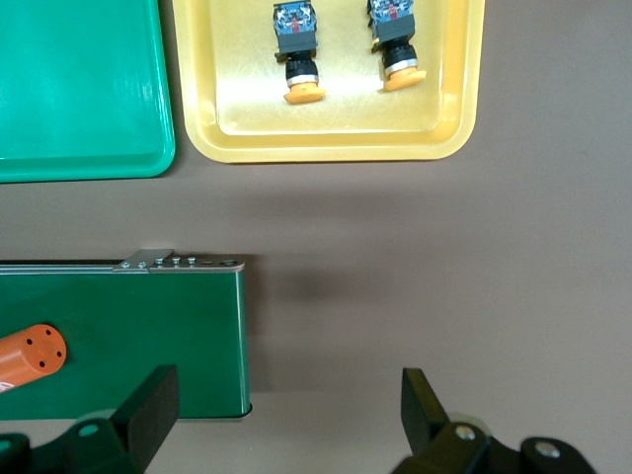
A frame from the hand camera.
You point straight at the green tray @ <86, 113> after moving 8.4 in to the left and 6.2 in up.
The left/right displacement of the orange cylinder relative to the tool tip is 9.3 in to the left.
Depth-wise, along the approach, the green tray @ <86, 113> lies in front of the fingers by 8.9 in.
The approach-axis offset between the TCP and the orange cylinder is 6.3 in.
